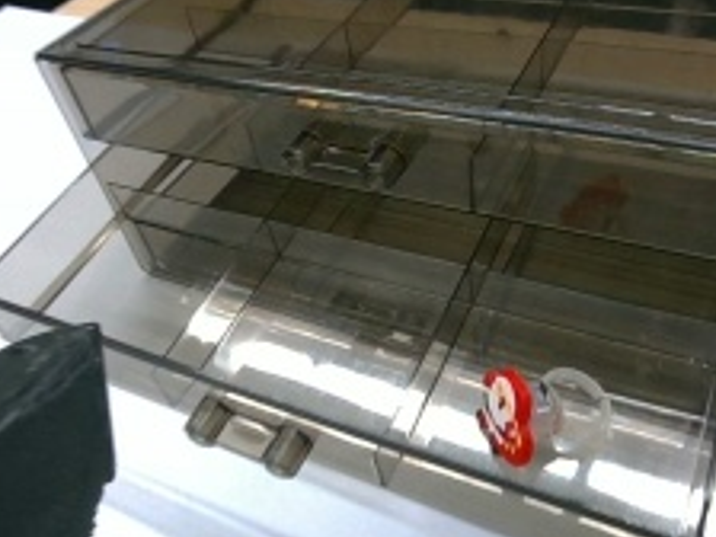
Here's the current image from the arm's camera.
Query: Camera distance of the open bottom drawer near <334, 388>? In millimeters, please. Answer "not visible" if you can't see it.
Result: The range from the camera to the open bottom drawer near <334, 388> is 248 millimeters.
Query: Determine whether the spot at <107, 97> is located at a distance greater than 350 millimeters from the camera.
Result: Nope.
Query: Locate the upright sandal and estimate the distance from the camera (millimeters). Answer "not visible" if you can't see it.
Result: not visible
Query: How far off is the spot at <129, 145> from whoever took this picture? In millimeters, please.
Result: The z-distance from the camera to the spot at <129, 145> is 247 millimeters.
